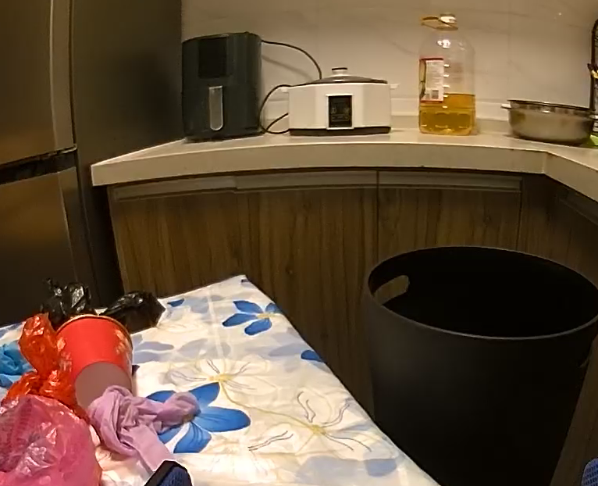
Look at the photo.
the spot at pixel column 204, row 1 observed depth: 1.43 m
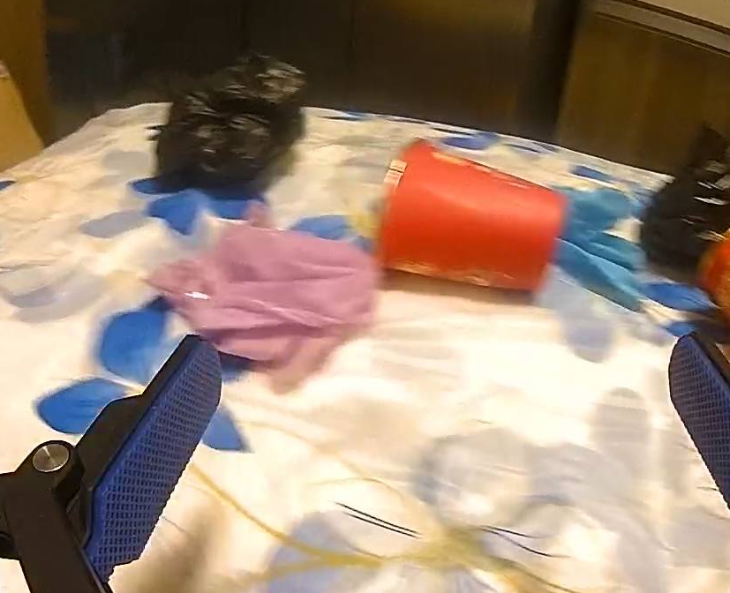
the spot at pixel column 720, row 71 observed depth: 0.66 m
